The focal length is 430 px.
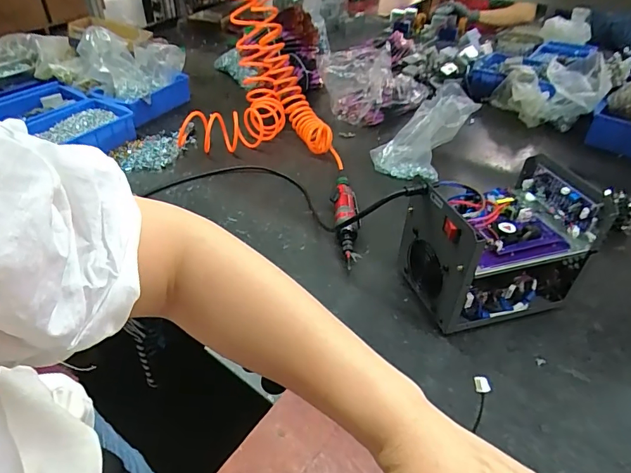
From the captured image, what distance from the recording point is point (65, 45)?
1190 millimetres

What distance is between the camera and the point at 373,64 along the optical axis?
1.324 m

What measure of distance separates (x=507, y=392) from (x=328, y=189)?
0.490 m

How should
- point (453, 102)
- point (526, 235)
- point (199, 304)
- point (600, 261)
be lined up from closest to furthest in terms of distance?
point (199, 304) → point (526, 235) → point (600, 261) → point (453, 102)

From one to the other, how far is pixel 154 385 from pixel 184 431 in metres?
0.163

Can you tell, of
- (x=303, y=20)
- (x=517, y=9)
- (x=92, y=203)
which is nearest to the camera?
(x=92, y=203)

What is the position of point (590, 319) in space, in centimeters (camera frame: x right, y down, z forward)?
(40.5, 12.3, 69.1)

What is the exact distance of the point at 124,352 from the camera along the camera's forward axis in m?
1.132

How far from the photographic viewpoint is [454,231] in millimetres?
567

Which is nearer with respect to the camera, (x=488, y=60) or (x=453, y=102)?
(x=453, y=102)

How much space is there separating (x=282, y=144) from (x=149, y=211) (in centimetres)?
84.6

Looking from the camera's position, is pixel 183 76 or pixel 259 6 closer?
pixel 259 6

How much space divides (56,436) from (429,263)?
51.9 cm

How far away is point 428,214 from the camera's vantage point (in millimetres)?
625

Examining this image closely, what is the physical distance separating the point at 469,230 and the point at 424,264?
14.4 centimetres

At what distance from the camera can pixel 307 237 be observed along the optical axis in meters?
0.813

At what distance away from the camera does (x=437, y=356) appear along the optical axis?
2.074 feet

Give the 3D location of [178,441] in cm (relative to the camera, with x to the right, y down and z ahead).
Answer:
(-39.6, 59.0, 120.1)

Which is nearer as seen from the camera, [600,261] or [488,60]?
[600,261]

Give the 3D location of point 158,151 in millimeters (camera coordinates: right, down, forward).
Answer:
(-391, -212, 1021)

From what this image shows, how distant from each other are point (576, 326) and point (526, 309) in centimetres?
6.9

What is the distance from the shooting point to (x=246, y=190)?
3.151ft

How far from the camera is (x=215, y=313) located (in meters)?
0.285
